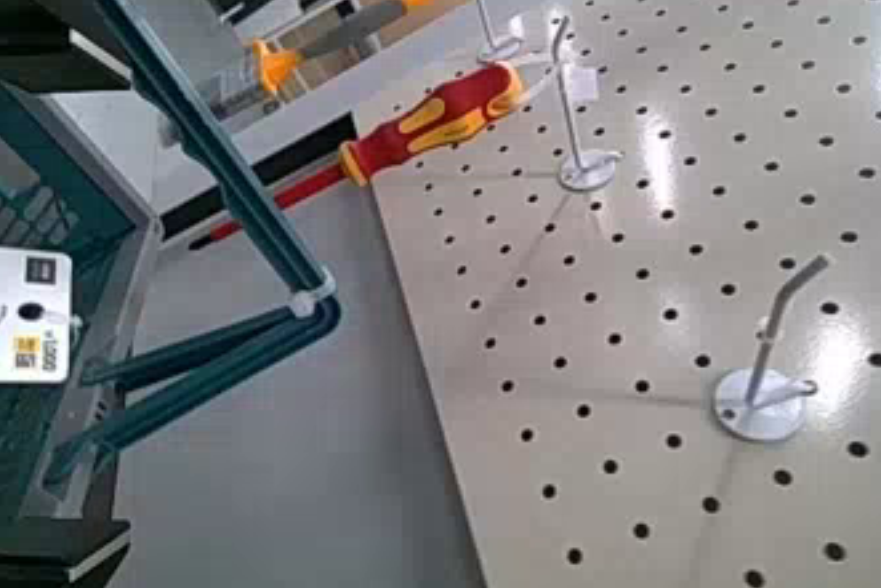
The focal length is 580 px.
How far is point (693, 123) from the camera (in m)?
0.341
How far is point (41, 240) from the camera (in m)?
0.332
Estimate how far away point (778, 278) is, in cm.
26.7
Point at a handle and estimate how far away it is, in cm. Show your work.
Position in the image: (472, 99)
Endpoints: (341, 162), (519, 84)
Span in pixels = √((519 - 341)² + (162 - 84)²) = 194 px
Actual span ≈ 9.7 cm
Distance = focal length × actual span / span in pixels = 580 × 9.7 / 194 = 29.0 cm
